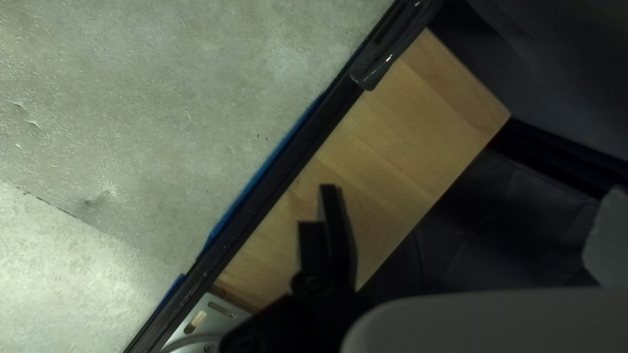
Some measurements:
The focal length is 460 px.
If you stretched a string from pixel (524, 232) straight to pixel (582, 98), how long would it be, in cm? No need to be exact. 95 cm
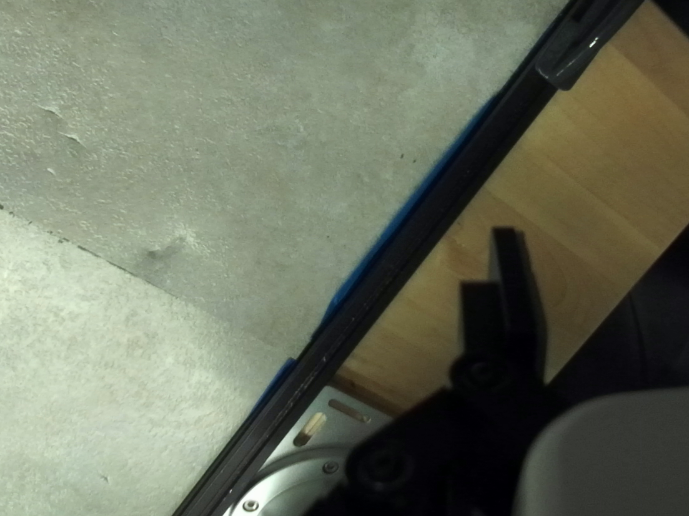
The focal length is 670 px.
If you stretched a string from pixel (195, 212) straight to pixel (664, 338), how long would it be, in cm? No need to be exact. 109 cm
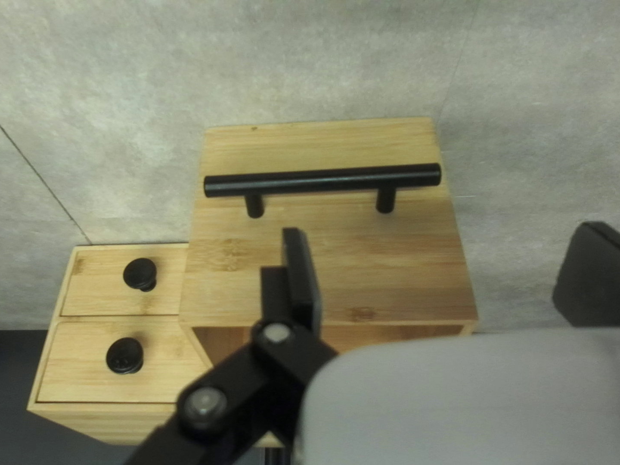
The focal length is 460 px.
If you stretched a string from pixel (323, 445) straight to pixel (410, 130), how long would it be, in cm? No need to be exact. 28 cm
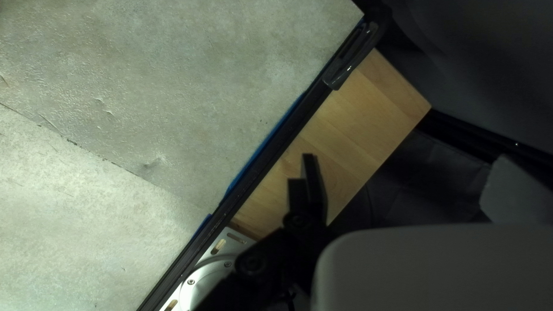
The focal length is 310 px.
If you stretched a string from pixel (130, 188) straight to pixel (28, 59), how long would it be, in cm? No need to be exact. 16 cm
